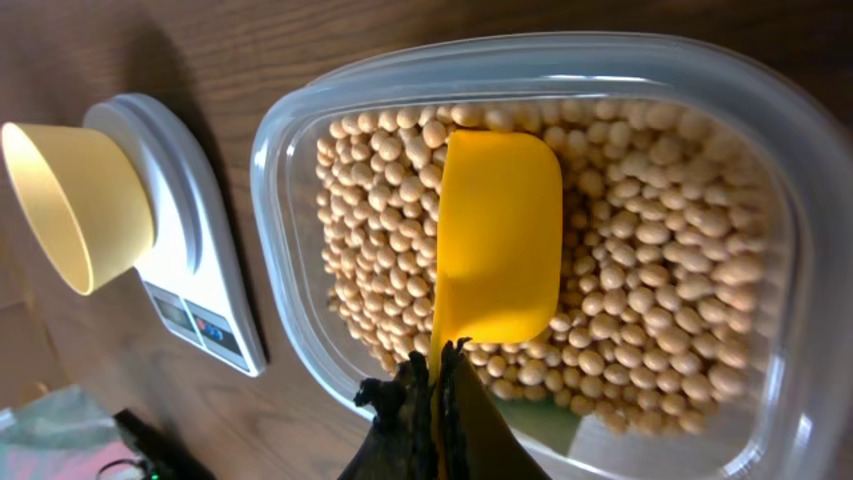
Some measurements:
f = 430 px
Prompt: Which is further off, the bright-yellow scoop or the white scale?
Response: the white scale

Prompt: what length is the bright-yellow scoop
I need it in centimeters.
Response: 5.4 cm

Prompt: How wide is the bright-yellow scoop from the gripper's point of view (centimeters)?
Response: 3.3 cm

Prompt: Judging from the image, how far is the bright-yellow scoop near (501, 180) from the white scale near (188, 268) (centimeters)?
Response: 27.8 cm

Prompt: What's the z-distance of the pale-yellow bowl from the camera (centimeters)?
Response: 25.3 cm

